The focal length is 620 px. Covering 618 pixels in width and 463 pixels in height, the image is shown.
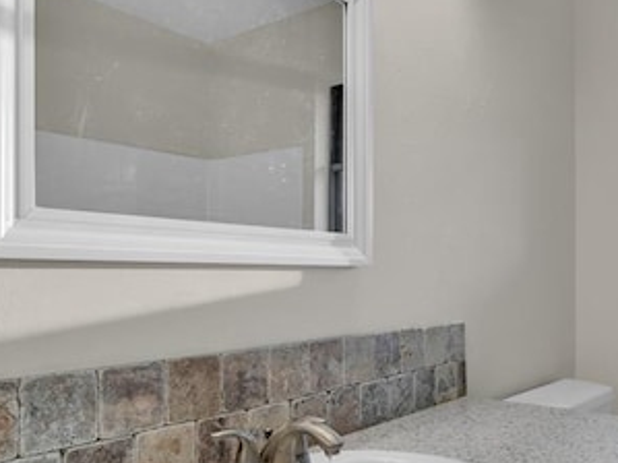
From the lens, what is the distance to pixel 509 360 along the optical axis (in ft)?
5.89

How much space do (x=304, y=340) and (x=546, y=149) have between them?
131 cm

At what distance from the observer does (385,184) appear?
1.41m

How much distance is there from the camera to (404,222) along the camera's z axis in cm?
145

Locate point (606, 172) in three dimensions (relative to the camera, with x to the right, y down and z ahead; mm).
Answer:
(1087, -217, 2182)

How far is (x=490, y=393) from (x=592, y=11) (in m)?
1.50

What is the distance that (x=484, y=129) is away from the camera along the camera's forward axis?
69.7 inches

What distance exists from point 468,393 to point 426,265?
0.39 m

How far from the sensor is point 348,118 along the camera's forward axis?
4.28 ft

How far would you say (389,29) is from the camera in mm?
1459

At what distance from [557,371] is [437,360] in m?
0.83

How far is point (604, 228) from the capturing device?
7.11 feet

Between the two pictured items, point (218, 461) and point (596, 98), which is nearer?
point (218, 461)

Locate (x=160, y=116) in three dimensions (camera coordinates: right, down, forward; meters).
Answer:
(-0.21, -0.16, 0.98)

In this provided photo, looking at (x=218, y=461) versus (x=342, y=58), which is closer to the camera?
(x=218, y=461)

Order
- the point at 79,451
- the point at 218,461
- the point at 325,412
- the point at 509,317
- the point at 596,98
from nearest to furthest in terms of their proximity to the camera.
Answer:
the point at 79,451 → the point at 218,461 → the point at 325,412 → the point at 509,317 → the point at 596,98

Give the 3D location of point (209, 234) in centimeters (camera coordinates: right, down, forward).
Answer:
(-15, 1, 103)

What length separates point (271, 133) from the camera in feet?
3.82

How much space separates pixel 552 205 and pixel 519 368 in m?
0.61

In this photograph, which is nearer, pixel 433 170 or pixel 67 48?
pixel 67 48

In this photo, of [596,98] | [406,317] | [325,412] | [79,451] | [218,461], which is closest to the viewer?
[79,451]

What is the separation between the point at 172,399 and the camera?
93cm

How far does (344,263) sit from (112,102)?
517 mm
